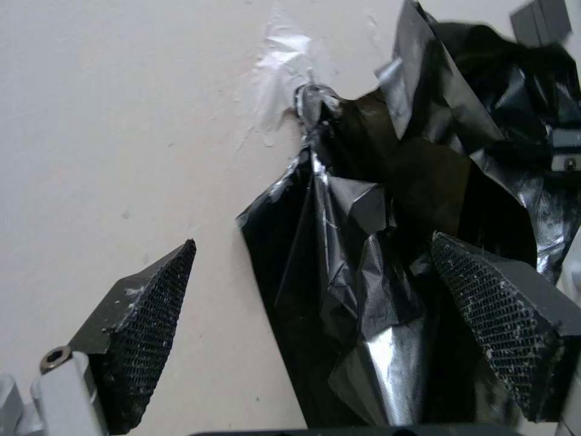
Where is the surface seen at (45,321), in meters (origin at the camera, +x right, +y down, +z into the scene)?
(-0.238, 0.074, 0.287)

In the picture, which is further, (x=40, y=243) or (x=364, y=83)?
(x=364, y=83)

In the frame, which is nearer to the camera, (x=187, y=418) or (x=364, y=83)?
(x=187, y=418)

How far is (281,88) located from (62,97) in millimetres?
233

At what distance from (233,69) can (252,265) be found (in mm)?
179

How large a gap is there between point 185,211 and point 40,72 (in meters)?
0.172

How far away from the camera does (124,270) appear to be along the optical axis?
1.034 feet

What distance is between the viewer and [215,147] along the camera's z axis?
354mm

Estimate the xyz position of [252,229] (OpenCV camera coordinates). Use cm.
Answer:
(-4.2, 0.7, 34.8)

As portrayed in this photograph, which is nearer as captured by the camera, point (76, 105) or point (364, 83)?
point (76, 105)

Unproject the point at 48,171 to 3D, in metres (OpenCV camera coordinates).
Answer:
(-0.239, -0.037, 0.291)

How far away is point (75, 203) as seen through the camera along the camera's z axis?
0.299 meters

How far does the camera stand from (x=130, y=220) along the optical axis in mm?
318

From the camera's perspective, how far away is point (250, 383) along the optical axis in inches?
14.19

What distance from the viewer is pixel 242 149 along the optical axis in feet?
1.191

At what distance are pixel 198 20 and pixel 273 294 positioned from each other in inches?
10.24

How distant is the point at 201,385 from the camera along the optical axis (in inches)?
13.35

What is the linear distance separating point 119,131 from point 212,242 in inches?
5.25

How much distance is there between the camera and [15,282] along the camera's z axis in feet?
0.920

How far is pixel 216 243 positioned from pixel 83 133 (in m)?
0.161

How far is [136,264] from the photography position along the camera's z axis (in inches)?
12.60
